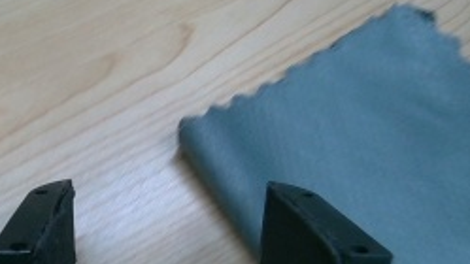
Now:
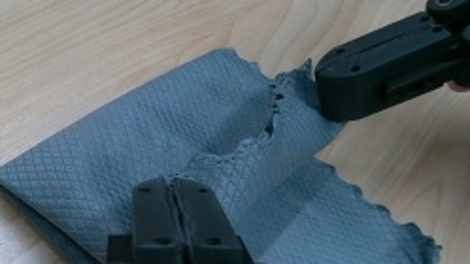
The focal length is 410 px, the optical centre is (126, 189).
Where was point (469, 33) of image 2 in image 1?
out of view
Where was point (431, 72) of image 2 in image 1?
out of view
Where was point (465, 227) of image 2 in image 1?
out of view
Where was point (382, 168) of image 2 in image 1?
out of view
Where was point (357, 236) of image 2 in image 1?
out of view
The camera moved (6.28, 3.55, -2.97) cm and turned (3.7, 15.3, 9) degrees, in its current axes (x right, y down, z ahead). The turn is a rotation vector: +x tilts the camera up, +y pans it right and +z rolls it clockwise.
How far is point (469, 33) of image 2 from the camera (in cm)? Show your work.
Same point in image 1: out of view, so can't triangulate
Depth by eye ~ 12.6 cm
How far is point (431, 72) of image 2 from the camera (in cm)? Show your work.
Same point in image 1: out of view, so can't triangulate
Depth by eye ~ 13.2 cm
